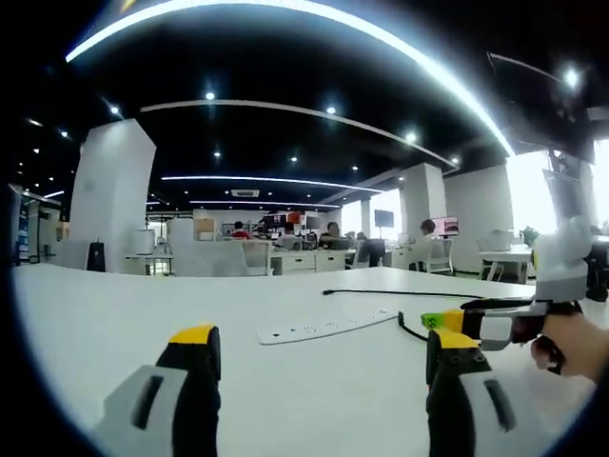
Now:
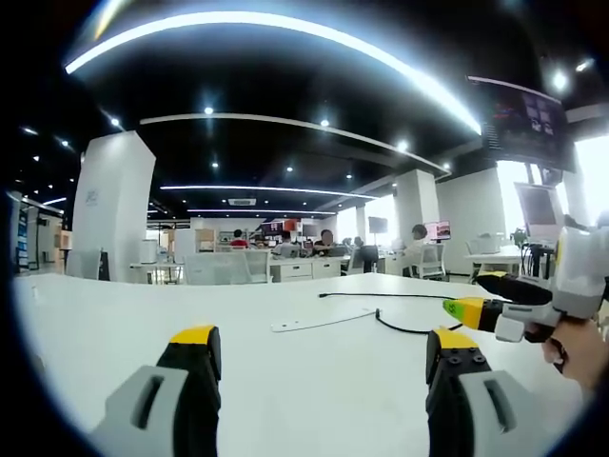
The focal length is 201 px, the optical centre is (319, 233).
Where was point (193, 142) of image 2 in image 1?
[195, 130]
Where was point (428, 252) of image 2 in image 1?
[436, 248]
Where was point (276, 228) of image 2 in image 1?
[279, 220]
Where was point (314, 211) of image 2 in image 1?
[318, 204]
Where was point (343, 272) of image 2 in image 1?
[347, 266]
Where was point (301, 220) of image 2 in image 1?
[305, 213]
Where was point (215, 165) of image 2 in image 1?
[217, 154]
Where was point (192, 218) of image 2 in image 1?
[195, 210]
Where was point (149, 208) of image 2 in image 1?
[150, 199]
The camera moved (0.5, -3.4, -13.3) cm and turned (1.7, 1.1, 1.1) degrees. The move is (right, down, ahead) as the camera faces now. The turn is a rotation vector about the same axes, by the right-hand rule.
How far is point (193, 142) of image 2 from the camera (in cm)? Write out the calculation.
Match in image 1: (195, 130)
Lens distortion: too large to triangulate
Depth ≈ 286.7 cm
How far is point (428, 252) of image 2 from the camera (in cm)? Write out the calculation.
Match in image 1: (436, 248)
Lens distortion: too large to triangulate
Depth ≈ 292.6 cm
